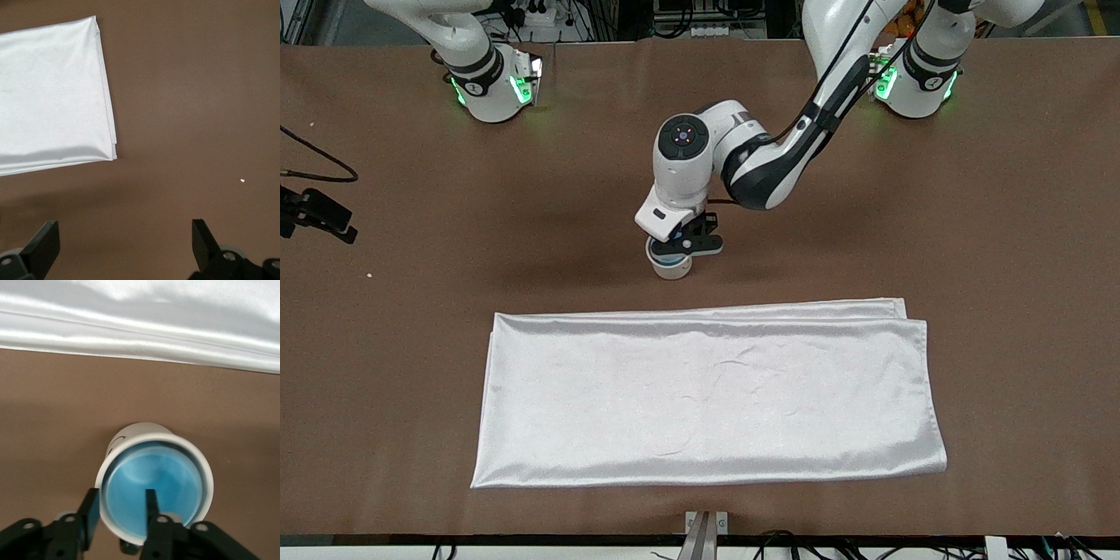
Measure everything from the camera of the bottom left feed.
For a straight-on approach to the blue cup at (151, 479), what lateral and vertical repositioning does the gripper need first, in cm?

2.3 centimeters right; 1.1 centimeters up.

Suppose you drive the end effector forward by 2 centimeters. Would you still come up short of the blue cup at (151, 479)?

Yes.

